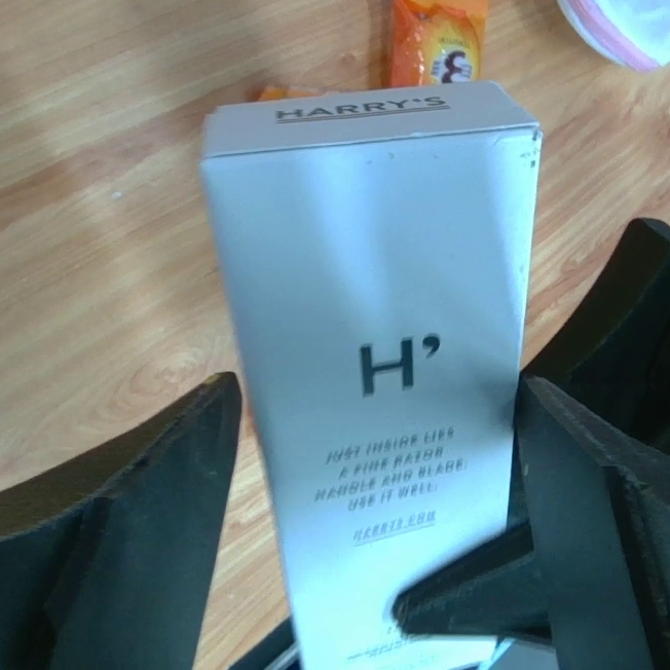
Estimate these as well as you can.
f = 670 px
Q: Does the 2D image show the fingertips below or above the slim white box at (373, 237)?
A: In the 2D image, the fingertips are below the slim white box at (373, 237).
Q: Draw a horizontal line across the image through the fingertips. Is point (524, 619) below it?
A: Yes.
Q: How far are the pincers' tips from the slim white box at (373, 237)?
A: Measured at the fingertips, my distance to the slim white box at (373, 237) is 5 cm.
